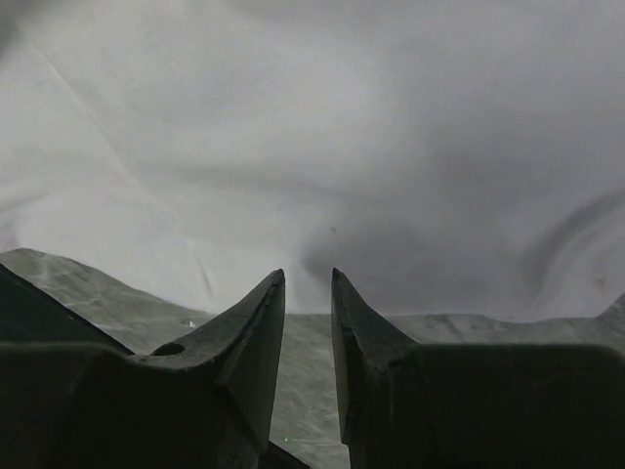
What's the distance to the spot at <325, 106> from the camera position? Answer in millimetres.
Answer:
123 mm.
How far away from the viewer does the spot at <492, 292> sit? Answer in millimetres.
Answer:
158 mm.
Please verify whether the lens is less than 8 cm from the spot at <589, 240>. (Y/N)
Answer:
N.
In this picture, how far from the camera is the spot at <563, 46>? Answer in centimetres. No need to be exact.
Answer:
10 cm.
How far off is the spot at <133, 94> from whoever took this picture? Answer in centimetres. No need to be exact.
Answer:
14 cm.
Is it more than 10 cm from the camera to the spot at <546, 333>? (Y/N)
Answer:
Y.
